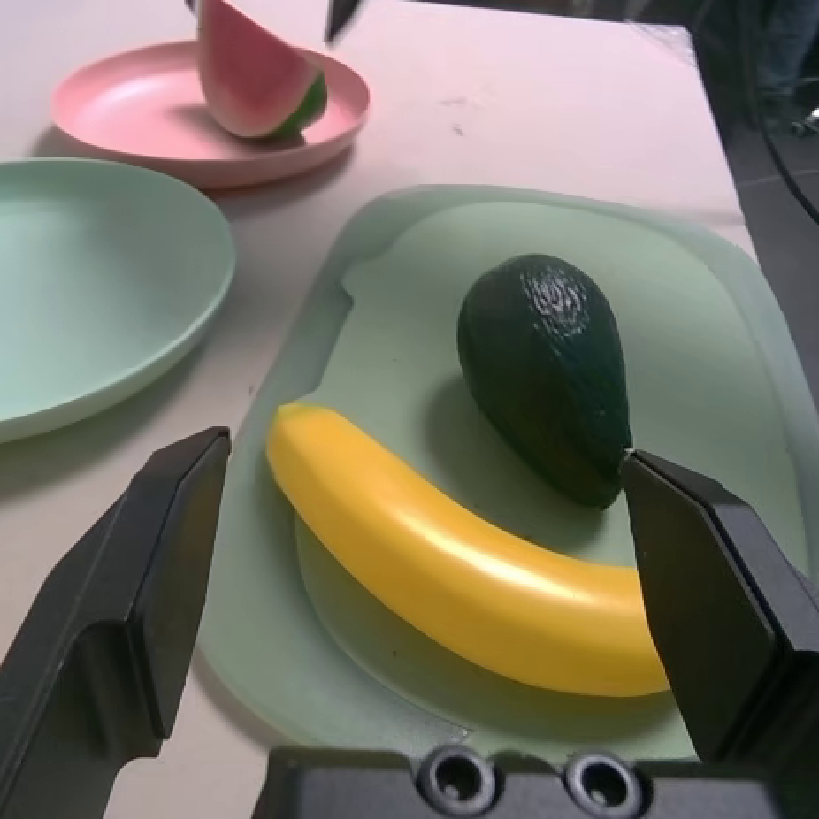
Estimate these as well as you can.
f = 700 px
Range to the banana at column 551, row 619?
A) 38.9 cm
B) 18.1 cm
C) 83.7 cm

B

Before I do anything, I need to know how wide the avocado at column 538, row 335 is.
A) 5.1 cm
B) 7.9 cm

A

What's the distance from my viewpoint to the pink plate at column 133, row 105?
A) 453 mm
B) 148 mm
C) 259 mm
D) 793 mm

A

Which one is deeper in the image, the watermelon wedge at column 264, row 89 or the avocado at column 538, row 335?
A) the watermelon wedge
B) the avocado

A

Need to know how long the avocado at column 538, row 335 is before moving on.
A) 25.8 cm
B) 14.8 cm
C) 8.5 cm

C

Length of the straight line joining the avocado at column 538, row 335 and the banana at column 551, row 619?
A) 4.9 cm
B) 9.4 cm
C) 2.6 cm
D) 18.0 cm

B

